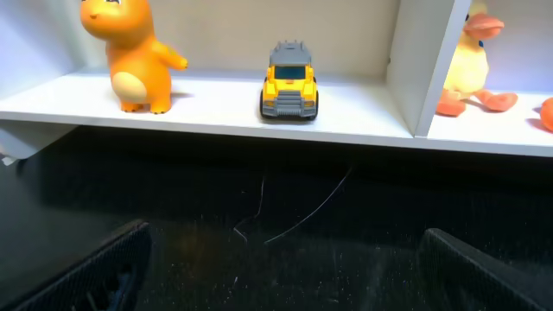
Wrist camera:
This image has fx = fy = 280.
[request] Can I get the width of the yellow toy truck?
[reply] 0.052 metres
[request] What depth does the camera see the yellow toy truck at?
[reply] 0.286 metres
